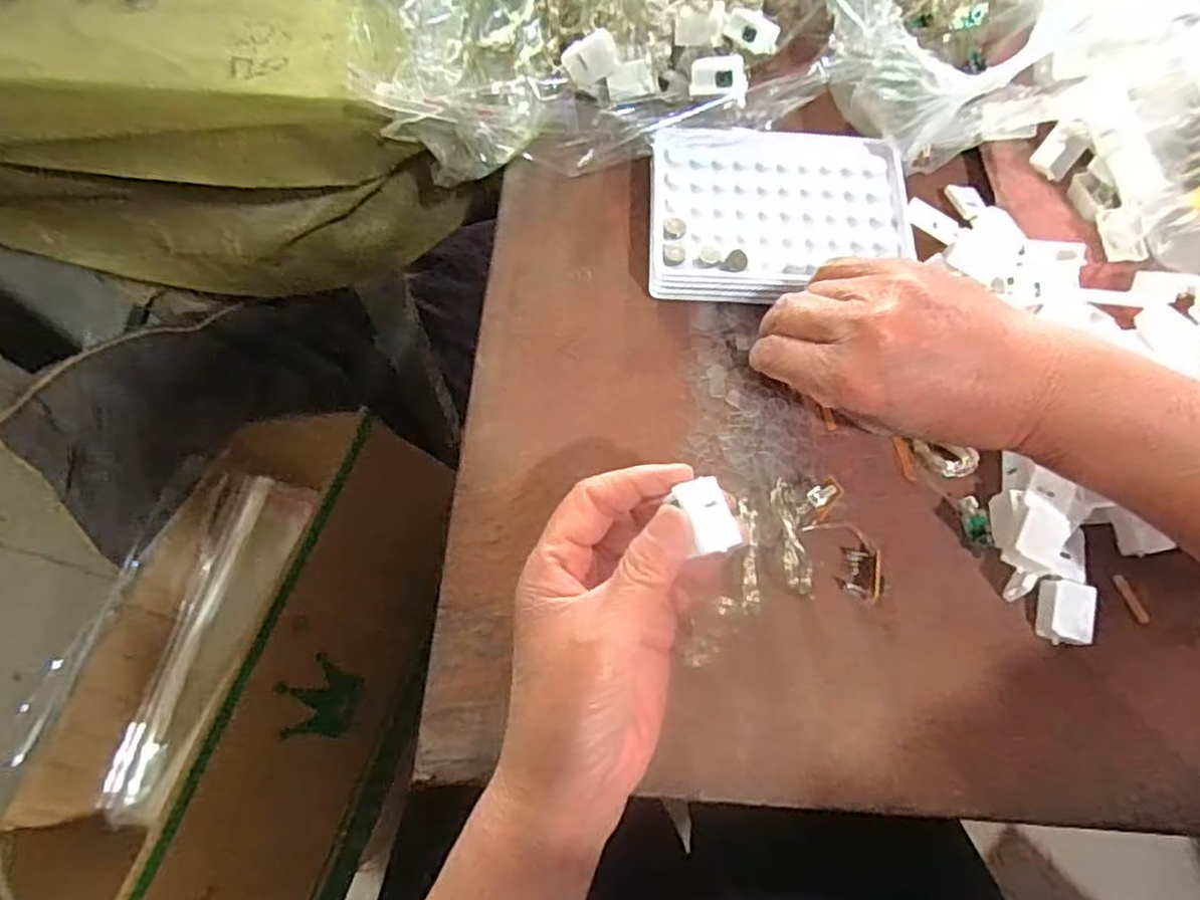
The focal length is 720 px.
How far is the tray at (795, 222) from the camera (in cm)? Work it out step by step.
Opposite edges: (649, 221), (911, 226)
Real span ≈ 13.5 cm
Apparent span = √((911 − 649)² + (226 − 221)²) = 262 px
Distance = focal length × real span / apparent span = 720 × 13.5 / 262 = 37.1 cm
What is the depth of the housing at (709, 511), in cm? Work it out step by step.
Opposite edges: (686, 481), (726, 553)
Real span ≈ 3.0 cm
Apparent span = √((726 − 686)² + (553 − 481)²) = 82 px
Distance = focal length × real span / apparent span = 720 × 3.0 / 82 = 26.3 cm
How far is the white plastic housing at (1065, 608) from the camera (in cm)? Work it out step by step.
Opposite edges: (1064, 579), (1064, 645)
Real span ≈ 2.9 cm
Apparent span = 645 − 579 = 66 px
Distance = focal length × real span / apparent span = 720 × 2.9 / 66 = 31.6 cm
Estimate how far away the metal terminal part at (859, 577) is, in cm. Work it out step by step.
Opposite edges: (861, 545), (861, 600)
Real span ≈ 2.4 cm
Apparent span = 600 − 545 = 55 px
Distance = focal length × real span / apparent span = 720 × 2.4 / 55 = 31.4 cm
